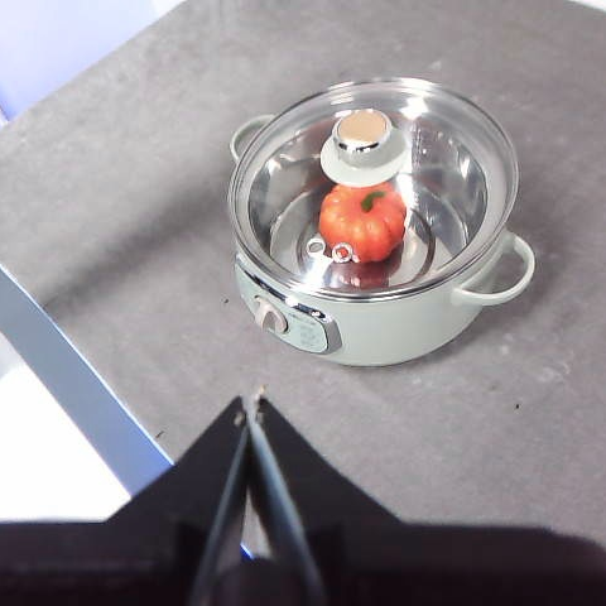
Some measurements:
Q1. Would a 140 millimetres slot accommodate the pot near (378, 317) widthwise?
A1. no

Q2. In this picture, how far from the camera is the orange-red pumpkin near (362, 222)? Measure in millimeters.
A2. approx. 509 millimetres

